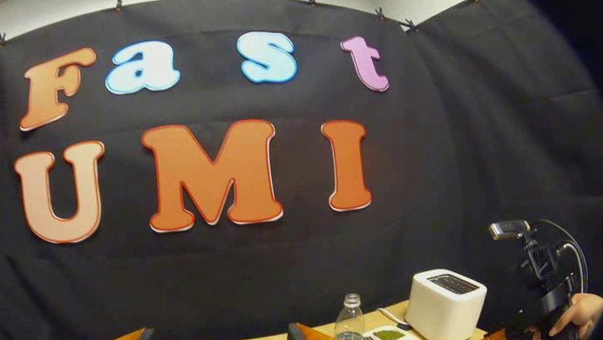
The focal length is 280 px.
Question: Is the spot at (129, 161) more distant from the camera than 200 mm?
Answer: yep

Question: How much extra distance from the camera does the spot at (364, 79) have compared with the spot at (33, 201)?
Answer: about 433 mm

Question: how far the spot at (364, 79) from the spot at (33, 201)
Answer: about 1126 mm

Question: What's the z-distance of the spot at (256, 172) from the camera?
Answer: about 684 mm

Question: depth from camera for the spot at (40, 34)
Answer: about 536 mm

